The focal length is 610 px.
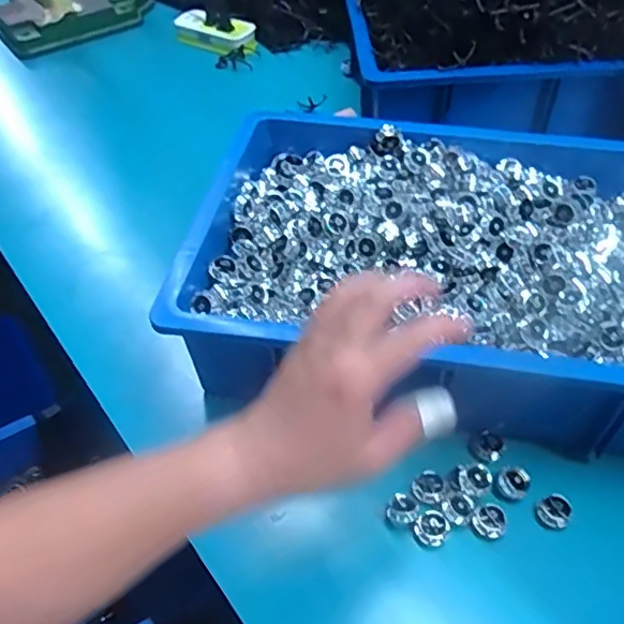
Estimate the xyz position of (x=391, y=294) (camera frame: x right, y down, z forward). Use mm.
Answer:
(44, -9, 336)

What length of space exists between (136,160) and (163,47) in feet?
0.948

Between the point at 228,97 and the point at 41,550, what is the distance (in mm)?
828

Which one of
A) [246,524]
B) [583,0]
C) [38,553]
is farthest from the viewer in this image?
[583,0]

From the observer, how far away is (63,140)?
36.20 inches

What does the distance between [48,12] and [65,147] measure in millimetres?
335

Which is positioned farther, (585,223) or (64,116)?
(64,116)

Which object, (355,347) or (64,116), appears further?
(64,116)

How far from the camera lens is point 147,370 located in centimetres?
57.2

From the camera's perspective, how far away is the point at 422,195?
587mm

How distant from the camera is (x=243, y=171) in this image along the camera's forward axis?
67.2cm

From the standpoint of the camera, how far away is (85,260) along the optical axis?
68.7cm

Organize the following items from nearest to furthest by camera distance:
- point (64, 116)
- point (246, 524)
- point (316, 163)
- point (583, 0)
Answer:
point (246, 524) < point (316, 163) < point (583, 0) < point (64, 116)

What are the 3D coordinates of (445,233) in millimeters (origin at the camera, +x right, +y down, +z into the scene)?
(121, -70, 553)

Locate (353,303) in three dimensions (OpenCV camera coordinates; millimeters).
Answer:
(23, -4, 343)

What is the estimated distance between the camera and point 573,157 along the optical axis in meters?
0.649

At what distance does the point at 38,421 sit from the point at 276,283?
0.373 meters

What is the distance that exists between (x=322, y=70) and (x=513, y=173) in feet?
1.703

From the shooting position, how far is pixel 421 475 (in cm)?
46.2

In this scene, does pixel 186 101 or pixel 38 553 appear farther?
pixel 186 101

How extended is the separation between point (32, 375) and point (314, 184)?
0.928 m

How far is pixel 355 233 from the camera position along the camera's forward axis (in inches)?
22.87

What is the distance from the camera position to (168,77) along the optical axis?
1.036 m
